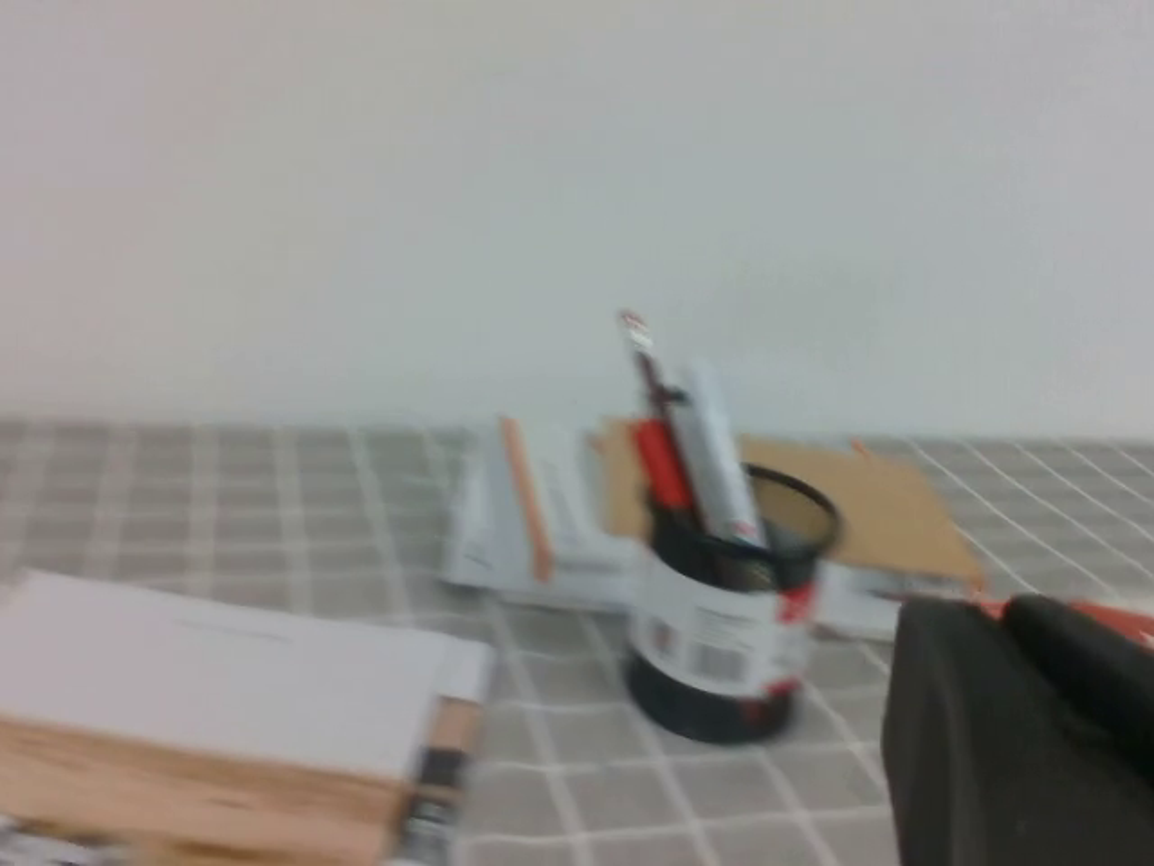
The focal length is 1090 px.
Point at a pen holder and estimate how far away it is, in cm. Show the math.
Position in the image: (723, 612)
Endpoints: (640, 581), (810, 624)
Size in the image = √((810 - 640)² + (624 - 581)²) = 175 px
Real size ≈ 7.8 cm
Depth = focal length × real size / size in the image = 1090 × 7.8 / 175 = 48.6 cm
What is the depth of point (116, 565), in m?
0.57
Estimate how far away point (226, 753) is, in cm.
44.5
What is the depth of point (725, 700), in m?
0.48
